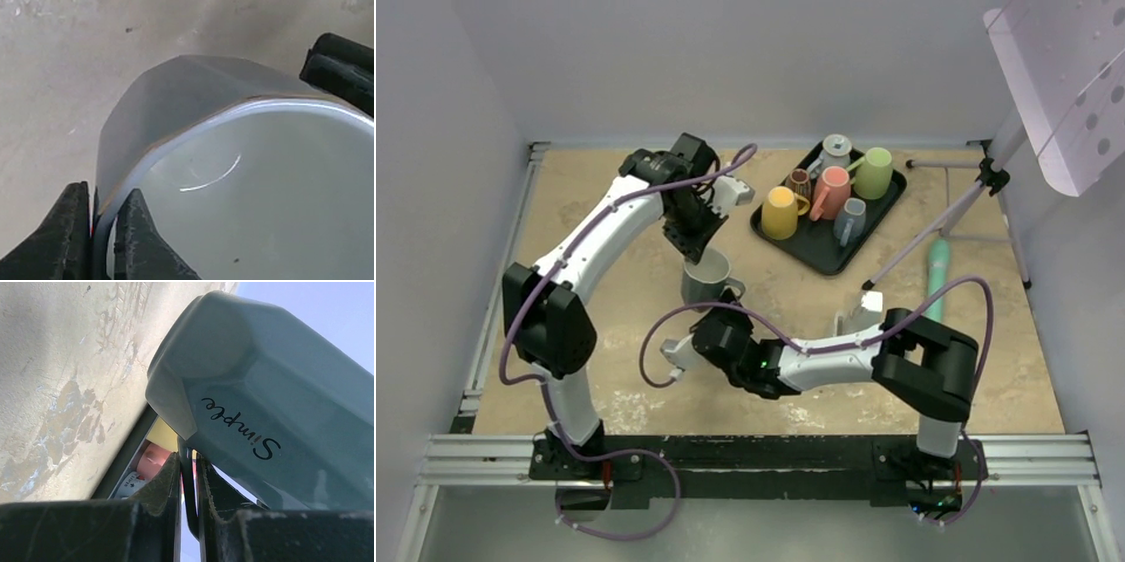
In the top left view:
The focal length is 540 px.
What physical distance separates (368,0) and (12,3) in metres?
0.187

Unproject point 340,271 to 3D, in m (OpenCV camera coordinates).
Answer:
(0.041, 0.035, 0.151)

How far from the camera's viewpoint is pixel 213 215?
0.207 metres

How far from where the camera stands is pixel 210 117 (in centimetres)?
11.3

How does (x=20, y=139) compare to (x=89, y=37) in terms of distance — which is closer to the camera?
(x=89, y=37)

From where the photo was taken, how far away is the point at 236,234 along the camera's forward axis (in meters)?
0.193

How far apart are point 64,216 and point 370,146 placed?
72 mm

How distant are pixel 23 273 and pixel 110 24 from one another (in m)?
0.209

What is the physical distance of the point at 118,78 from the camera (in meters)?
0.295

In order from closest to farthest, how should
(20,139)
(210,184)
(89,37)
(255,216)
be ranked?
(255,216), (210,184), (89,37), (20,139)

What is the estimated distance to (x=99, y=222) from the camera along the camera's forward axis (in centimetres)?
11.6

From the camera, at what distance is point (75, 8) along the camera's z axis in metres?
0.270

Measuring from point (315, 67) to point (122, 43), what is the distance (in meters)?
0.133

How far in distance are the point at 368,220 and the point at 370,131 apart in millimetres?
31

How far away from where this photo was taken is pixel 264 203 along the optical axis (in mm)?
189

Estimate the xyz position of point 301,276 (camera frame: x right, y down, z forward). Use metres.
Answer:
(0.033, 0.040, 0.163)

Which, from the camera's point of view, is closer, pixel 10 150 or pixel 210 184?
pixel 210 184

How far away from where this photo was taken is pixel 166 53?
29.1 cm

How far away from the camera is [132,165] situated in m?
0.115

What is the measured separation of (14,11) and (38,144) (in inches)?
3.22

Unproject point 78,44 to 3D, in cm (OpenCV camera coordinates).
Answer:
(-5.8, -5.1, 28.0)

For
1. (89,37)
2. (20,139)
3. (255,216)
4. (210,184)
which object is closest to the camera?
(255,216)
